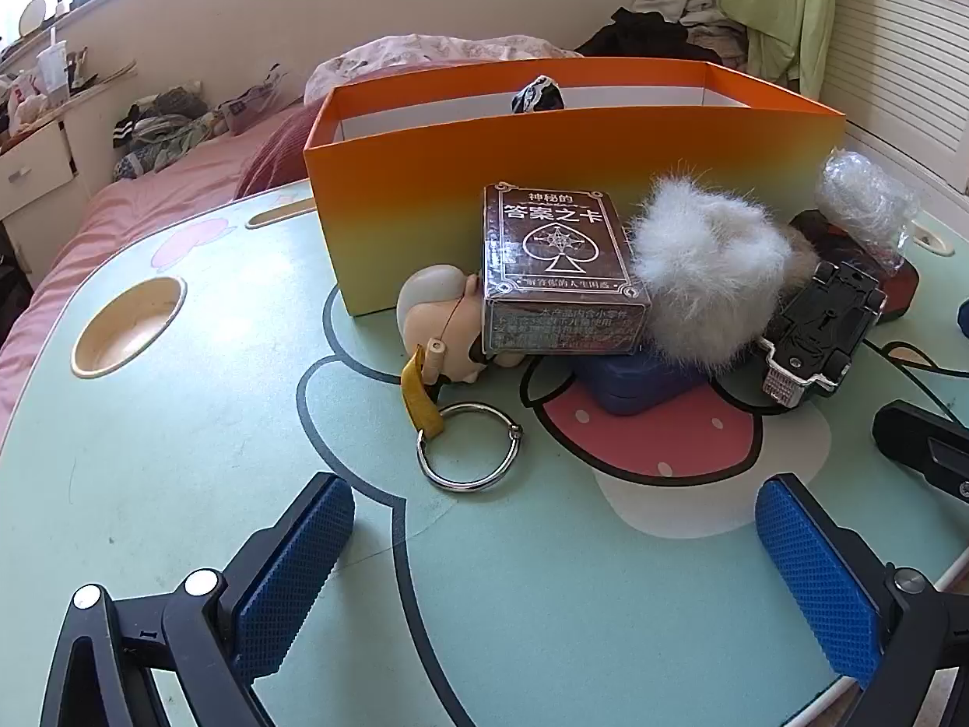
The overturned toy car is placed, relative to the brown card box @ (556,273), to the right in this shot.
Horizontally in the image, the white furry scrunchie is, relative to the orange box @ (438,191), to the right.
The doll-head keychain lies, in relation to the blue case @ (633,386), on the left side of it in the image.
In image terms, the vertical direction the blue case @ (633,386) must move to reach the orange box @ (438,191) is up.
